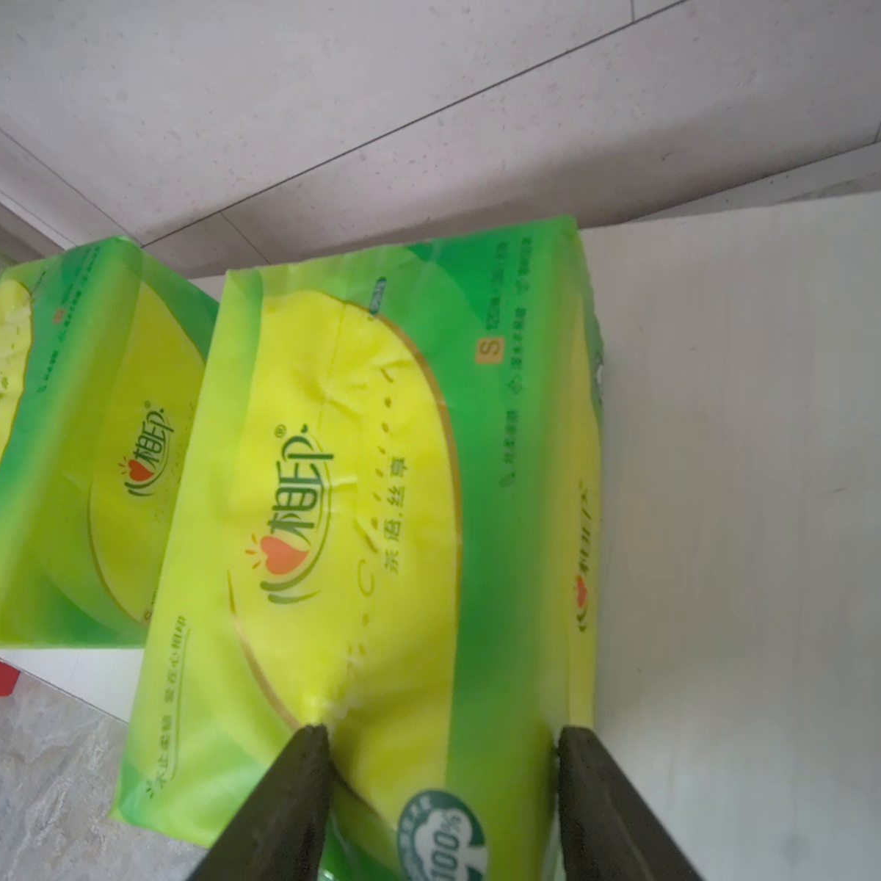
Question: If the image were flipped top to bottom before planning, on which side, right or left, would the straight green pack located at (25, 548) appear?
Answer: left

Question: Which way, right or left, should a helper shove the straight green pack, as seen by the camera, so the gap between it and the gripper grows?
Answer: left

